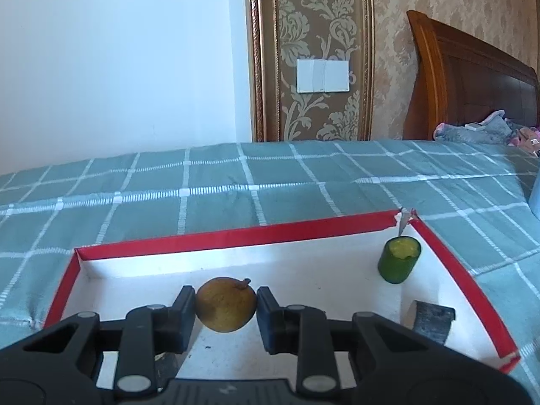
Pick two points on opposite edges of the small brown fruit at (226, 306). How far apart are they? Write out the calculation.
Actual size: about 2.6 cm
Edge pixels: (226, 277), (226, 333)
Apparent size = 333 - 277 = 56 px
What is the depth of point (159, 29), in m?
0.650
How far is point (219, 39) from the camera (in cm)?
70.8
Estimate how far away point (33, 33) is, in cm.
54.6
